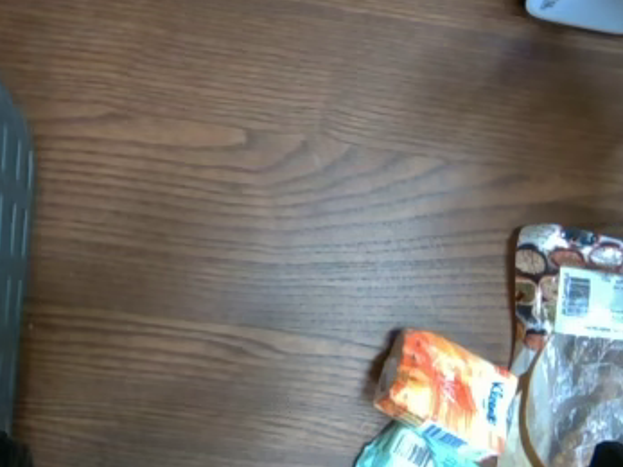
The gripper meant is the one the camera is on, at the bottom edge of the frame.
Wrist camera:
1. How far does the TCP still need to travel forward to reach the level of the white printed label @ column 600, row 313?
A) 0.051 m B) 0.222 m C) 0.107 m
B
2. How far is the white printed label @ column 600, row 313 displaced sideways from the gripper fingers?
A) 0.175 m to the left B) 0.175 m to the right
B
